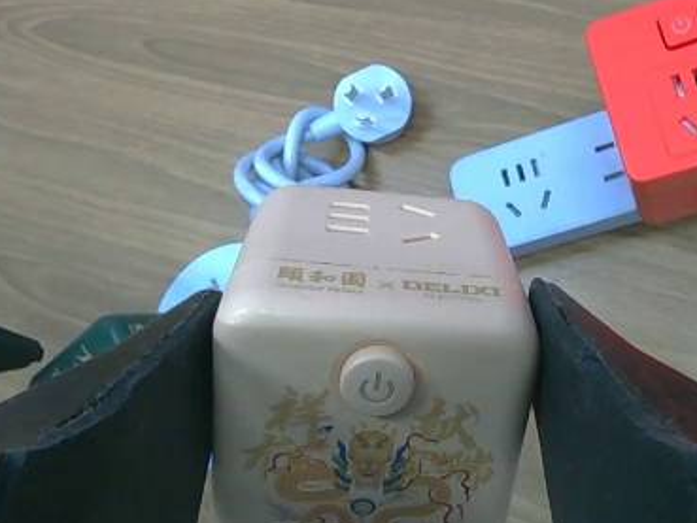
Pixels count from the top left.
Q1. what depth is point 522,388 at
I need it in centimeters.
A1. 12.8 cm

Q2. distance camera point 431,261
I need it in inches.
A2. 5.5 in

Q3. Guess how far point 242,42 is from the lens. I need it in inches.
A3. 16.1 in

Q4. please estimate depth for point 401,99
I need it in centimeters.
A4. 34.1 cm

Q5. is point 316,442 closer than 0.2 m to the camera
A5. yes

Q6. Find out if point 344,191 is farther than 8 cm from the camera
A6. yes

